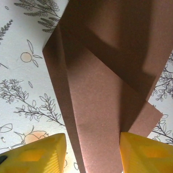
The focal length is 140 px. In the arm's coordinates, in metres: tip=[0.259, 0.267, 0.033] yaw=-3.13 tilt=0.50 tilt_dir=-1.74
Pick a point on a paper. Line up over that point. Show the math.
Paper: at (97, 108)
Going straight down, the gripper lands at: (91, 134)
Offset right in the image ≈ 0.004 m
Offset up in the image ≈ 0.020 m
Image right, in the arm's axes = (cos(yaw), sin(yaw)) = (cos(-3.13), sin(-3.13)) = (-1.000, -0.012)
Image up, in the arm's axes = (-sin(yaw), cos(yaw)) = (0.012, -1.000)
Move = offset right · image right + offset up · image up = 0.004 · (-1.000, -0.012) + 0.020 · (0.012, -1.000) = (-0.004, -0.020) m
New position = tip + move = (0.259, 0.267) + (-0.004, -0.020) = (0.255, 0.247) m
Distance to move = √((-0.004)² + (-0.020)²) = 0.02040 m
Lined up to begin with (within 0.02 m)? 0.02040 ≥ 0.02, so no
